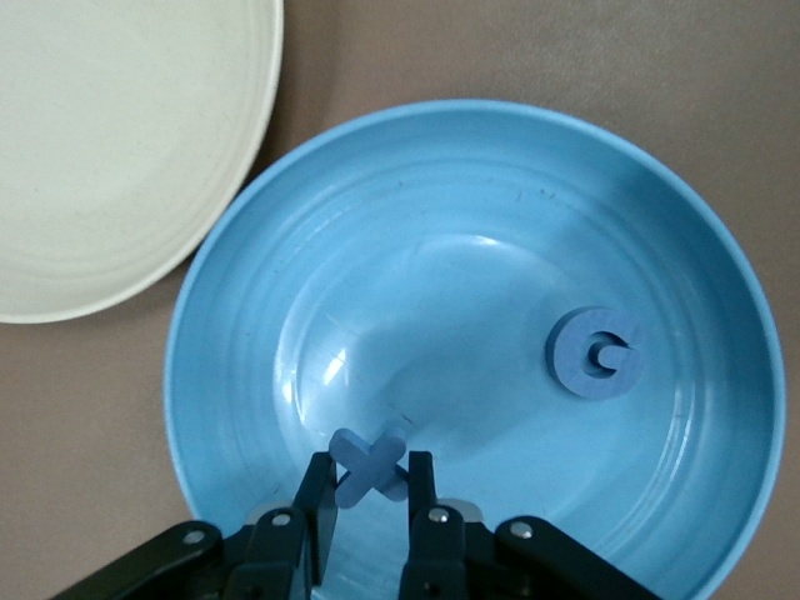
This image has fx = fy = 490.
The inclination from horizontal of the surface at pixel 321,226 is 23°.
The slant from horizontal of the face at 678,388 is 20°.
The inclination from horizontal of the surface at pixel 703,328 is 43°.
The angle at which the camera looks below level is 79°.
